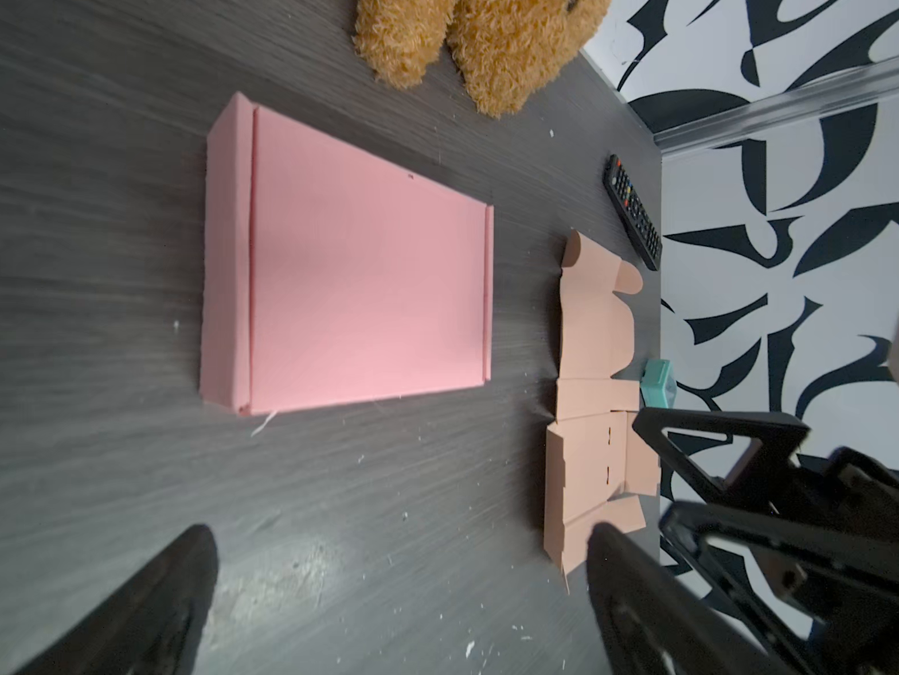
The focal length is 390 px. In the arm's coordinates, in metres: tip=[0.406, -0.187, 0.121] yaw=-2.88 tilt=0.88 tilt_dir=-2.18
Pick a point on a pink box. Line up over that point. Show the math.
Pink box: at (350, 252)
Spot straight below the gripper: (233, 463)
Offset right in the picture ≈ 0.030 m
Offset up in the picture ≈ 0.085 m
Picture right, in the arm's axes = (cos(yaw), sin(yaw)) = (cos(-2.88), sin(-2.88)) = (-0.966, -0.259)
Picture up, in the arm's axes = (-sin(yaw), cos(yaw)) = (0.259, -0.966)
Move = offset right × picture right + offset up × picture up = 0.030 × (-0.966, -0.259) + 0.085 × (0.259, -0.966) = (-0.007, -0.090) m
Target = tip + move = (0.406, -0.187) + (-0.007, -0.090) = (0.399, -0.277) m
Distance to move = √((-0.007)² + (-0.090)²) = 0.090 m
Lined up to begin with (within 0.02 m)? 0.090 ≥ 0.02, so no
